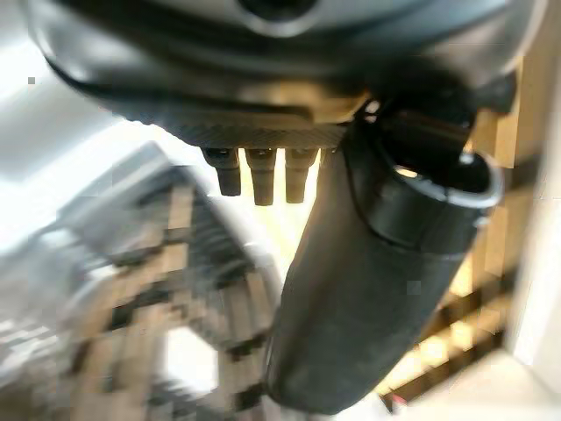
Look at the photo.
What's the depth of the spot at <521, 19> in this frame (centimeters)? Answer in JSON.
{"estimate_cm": 4.3}
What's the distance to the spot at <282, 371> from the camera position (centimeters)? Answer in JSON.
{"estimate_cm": 8.6}
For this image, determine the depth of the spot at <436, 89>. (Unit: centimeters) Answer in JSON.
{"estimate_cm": 5.2}
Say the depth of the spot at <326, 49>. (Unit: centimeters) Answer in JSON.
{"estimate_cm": 4.4}
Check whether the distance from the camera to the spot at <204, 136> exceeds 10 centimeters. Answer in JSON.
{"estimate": false}
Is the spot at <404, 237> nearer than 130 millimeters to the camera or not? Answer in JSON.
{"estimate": true}
